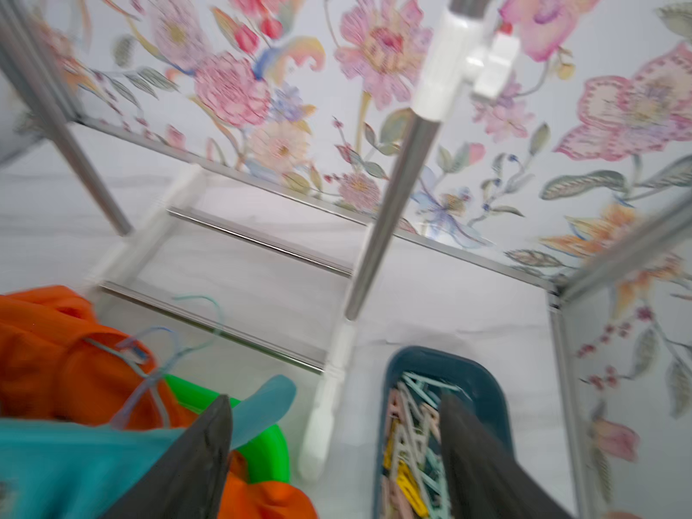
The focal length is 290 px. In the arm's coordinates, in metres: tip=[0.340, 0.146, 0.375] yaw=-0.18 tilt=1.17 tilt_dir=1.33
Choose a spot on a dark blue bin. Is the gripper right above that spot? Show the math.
Dark blue bin: pixel (461, 372)
Where the gripper would land: (299, 485)
Error right in the image ≈ 0.220 m
Error up in the image ≈ 0.122 m
Image right, in the arm's axes = (cos(yaw), sin(yaw)) = (cos(-0.18), sin(-0.18)) = (0.984, -0.179)
Image up, in the arm's axes = (-sin(yaw), cos(yaw)) = (0.179, 0.984)
Move = error right × image right + error up × image up = 0.220 × (0.984, -0.179) + 0.122 × (0.179, 0.984) = (0.238, 0.081) m
New position = tip + move = (0.340, 0.146) + (0.238, 0.081) = (0.578, 0.227) m
Length of the move = √(0.238² + 0.081²) = 0.251 m
Lined up (within 0.02 m)? 0.251 ≥ 0.02, so no
